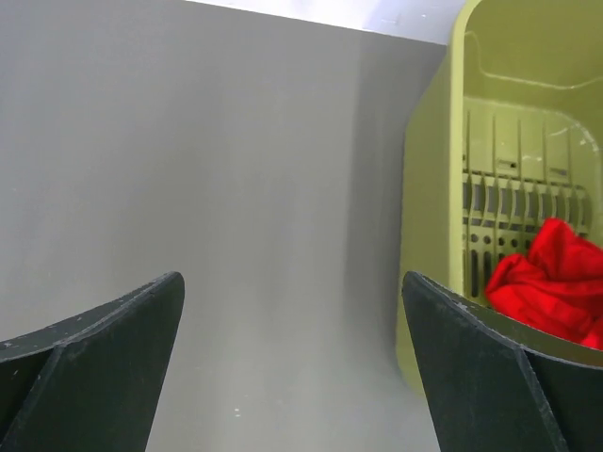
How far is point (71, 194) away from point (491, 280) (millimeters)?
~434 millimeters
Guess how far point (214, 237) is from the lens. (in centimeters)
~39 centimeters
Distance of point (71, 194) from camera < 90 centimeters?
yes
